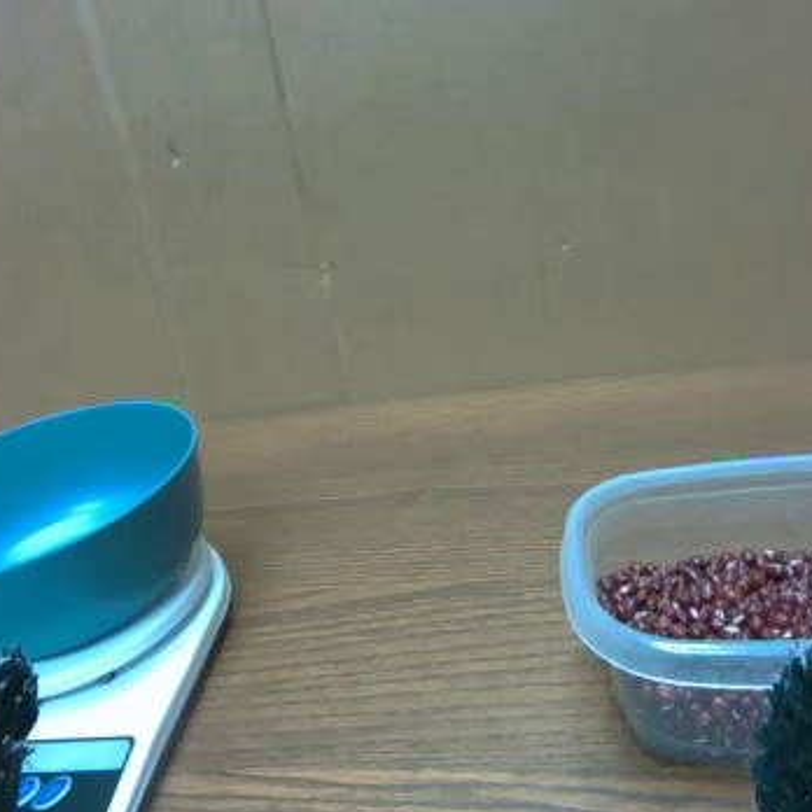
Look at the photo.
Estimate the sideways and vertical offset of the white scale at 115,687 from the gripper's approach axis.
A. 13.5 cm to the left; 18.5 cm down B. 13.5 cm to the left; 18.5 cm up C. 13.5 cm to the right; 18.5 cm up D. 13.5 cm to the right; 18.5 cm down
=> A. 13.5 cm to the left; 18.5 cm down
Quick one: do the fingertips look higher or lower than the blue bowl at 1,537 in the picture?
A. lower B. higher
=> A. lower
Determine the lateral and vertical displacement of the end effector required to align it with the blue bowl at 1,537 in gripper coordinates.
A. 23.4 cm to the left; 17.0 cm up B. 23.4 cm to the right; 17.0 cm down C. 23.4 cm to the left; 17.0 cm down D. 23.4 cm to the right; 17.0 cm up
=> C. 23.4 cm to the left; 17.0 cm down
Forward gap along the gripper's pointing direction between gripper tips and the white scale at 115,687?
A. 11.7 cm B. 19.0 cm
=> B. 19.0 cm
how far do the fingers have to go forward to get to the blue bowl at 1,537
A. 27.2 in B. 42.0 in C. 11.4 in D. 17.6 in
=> C. 11.4 in
